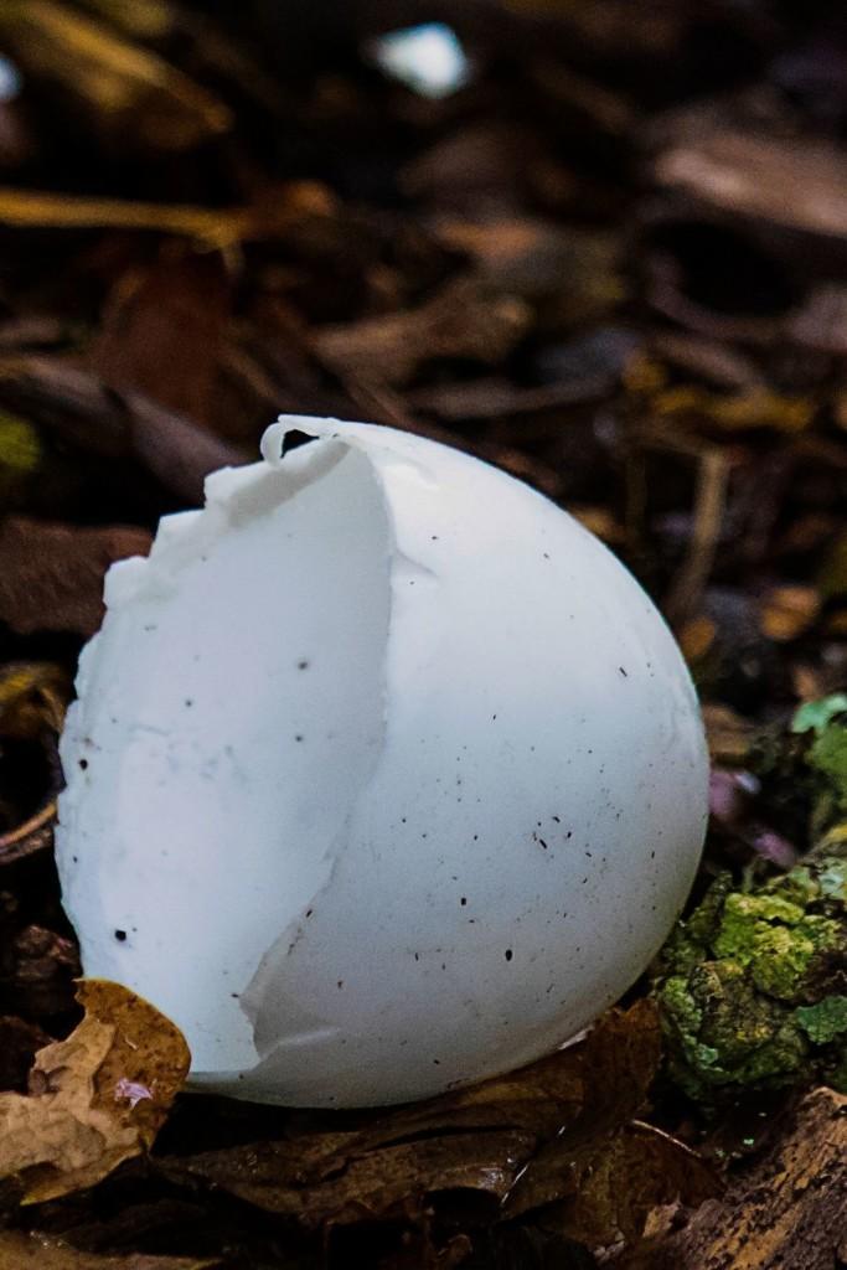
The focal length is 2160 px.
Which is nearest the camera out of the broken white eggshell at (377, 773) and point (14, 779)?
the broken white eggshell at (377, 773)
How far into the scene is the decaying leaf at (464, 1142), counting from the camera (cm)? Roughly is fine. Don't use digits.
nine centimetres
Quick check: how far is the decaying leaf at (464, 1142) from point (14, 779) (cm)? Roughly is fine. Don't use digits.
three centimetres
